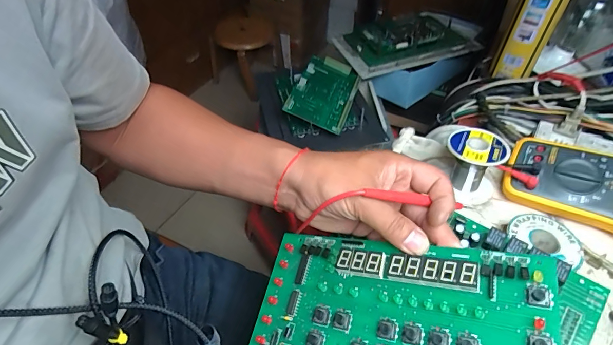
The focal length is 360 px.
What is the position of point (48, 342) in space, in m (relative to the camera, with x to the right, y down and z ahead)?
(-0.184, 0.122, 0.258)

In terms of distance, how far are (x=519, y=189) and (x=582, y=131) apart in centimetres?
17.4

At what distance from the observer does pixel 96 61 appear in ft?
0.92

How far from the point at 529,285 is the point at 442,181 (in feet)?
0.30

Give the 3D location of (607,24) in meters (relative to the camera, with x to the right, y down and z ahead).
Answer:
(0.491, -0.241, 0.588)

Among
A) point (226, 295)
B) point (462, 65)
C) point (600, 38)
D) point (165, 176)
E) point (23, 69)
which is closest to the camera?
point (23, 69)

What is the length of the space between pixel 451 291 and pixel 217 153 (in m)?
0.23

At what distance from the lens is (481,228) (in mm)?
354

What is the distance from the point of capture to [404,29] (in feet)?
2.87

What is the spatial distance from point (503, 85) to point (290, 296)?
18.97 inches

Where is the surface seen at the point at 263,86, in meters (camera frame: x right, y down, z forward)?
(-0.101, -0.203, 0.850)

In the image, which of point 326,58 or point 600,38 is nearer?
point 600,38

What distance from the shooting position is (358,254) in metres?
0.30

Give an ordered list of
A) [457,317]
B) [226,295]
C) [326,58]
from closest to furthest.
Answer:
[457,317]
[226,295]
[326,58]

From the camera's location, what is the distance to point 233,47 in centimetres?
145.7

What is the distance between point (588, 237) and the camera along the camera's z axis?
398 mm

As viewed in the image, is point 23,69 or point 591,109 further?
point 591,109

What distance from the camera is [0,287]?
249 mm

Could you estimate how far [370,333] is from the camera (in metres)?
0.27

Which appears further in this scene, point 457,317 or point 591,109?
point 591,109

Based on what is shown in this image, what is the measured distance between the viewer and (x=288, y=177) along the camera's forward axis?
1.006 ft

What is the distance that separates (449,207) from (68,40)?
11.83 inches

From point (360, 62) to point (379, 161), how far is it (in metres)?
0.61
